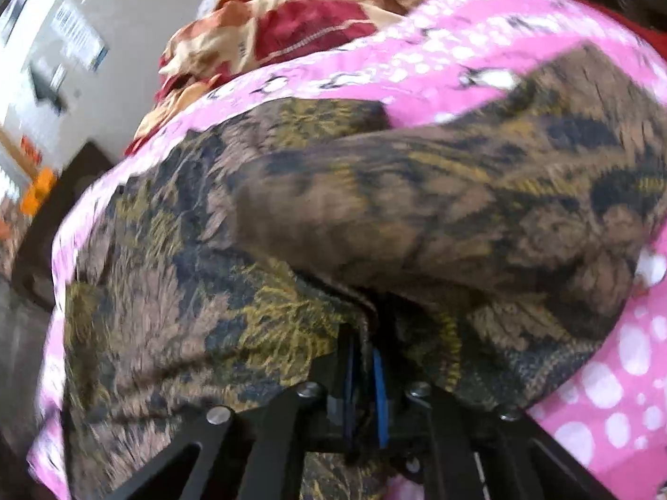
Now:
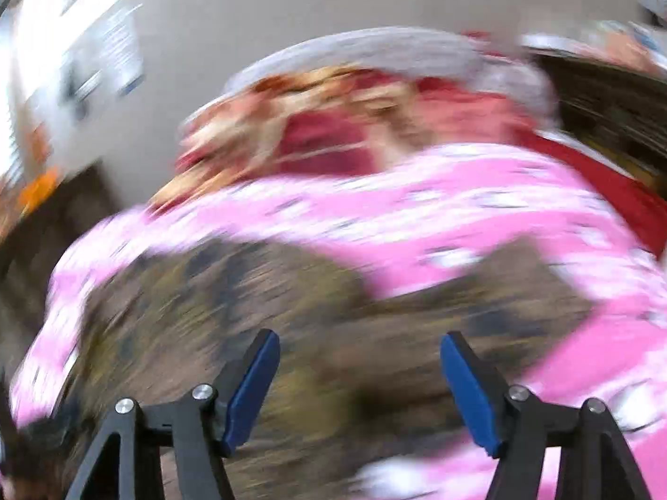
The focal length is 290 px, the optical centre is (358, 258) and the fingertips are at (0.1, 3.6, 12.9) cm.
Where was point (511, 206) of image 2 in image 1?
[552, 30]
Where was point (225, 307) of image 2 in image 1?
[200, 203]
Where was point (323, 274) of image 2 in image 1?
[327, 119]
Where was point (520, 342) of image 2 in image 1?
[634, 184]
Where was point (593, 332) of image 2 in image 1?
out of view
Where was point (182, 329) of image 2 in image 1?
[154, 250]
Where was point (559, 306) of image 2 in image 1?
[664, 136]
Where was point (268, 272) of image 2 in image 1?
[250, 138]
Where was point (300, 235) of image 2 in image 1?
[291, 97]
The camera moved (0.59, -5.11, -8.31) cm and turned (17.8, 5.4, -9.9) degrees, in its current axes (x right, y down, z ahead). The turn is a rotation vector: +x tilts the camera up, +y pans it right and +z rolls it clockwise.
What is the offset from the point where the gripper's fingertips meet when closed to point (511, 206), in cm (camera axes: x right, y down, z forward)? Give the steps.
Same point in image 1: (552, 30)
Lens distortion: too large to triangulate
Depth by eye ≈ 28.2 cm
Right of the camera ≈ 16.8 cm
Down from the camera ≈ -5.7 cm
From the fingertips = (right, down, depth) - fingertips = (16.8, -5.7, 28.2) - (0.1, 3.6, 12.9) = (16.7, -9.3, 15.3) cm
Between the fingers? no
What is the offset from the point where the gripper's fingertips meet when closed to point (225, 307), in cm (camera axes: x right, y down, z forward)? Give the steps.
Same point in image 1: (200, 203)
Lens distortion: large, but it mostly cancels out here
Without the rotation = (200, 203) rotated by (-17.8, -5.4, 9.9) degrees = (172, 263)
Parallax in x = 172 - 225 = -53 px
Pixels from centre = 172 - 358 = -186 px
Depth = (focal length * move right - pixels from centre * move ahead) / parallax = (290 * 0.59 - (-186) * (-8.31)) / (-53) = (171.1 - 1545.66) / (-53) = -1374.56 / (-53) = 25.9 cm
Right of the camera ≈ -13.0 cm
Down from the camera ≈ 4.9 cm
From the fingertips = (right, down, depth) - fingertips = (-13.0, 4.9, 25.9) - (0.1, 3.6, 12.9) = (-13.1, 1.3, 13.0) cm
Between the fingers? no
